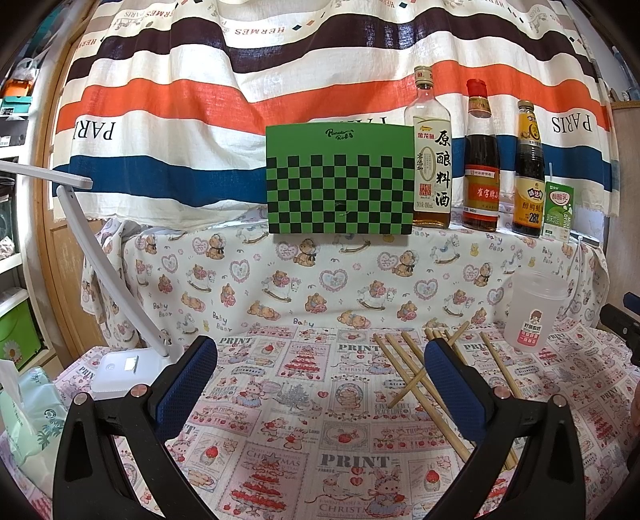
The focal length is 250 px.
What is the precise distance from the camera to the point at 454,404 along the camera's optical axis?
71 mm

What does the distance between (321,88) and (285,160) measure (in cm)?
14.8

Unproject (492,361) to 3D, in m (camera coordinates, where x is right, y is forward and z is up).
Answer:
(0.224, 0.242, -0.121)

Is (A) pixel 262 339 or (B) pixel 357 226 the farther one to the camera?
(A) pixel 262 339

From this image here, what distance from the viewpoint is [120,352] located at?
0.766 ft

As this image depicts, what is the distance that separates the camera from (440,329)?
330mm

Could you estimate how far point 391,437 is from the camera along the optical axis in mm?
167

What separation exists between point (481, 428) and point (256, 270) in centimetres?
30.9

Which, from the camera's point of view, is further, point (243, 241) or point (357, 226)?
point (243, 241)

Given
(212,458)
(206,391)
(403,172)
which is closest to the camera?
(212,458)

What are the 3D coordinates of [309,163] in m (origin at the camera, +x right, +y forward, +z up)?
(-0.010, 0.260, 0.118)

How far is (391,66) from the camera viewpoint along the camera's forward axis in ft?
1.014

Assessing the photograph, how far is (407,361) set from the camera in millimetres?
269

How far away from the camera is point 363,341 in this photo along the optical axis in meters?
0.318

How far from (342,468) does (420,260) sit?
263 millimetres

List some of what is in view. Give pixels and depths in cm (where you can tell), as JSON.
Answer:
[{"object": "frosted plastic cup", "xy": [530, 310]}, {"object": "white desk lamp", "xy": [120, 360], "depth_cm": 21.7}, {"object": "tissue pack", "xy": [28, 416]}, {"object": "green checkered box", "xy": [340, 180], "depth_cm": 26.4}]

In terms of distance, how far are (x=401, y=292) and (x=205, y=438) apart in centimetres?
29.5

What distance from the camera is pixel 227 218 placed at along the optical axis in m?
0.361
